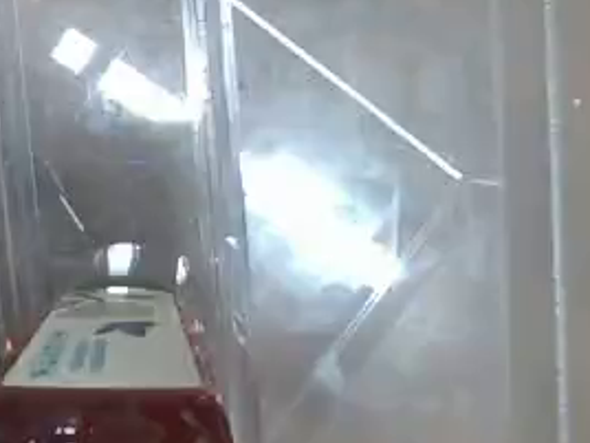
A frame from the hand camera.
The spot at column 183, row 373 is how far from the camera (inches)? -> 7.5 inches
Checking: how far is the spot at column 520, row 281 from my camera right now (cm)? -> 39.8 centimetres
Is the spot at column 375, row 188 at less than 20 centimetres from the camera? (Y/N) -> N
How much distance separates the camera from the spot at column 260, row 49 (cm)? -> 36.9 centimetres
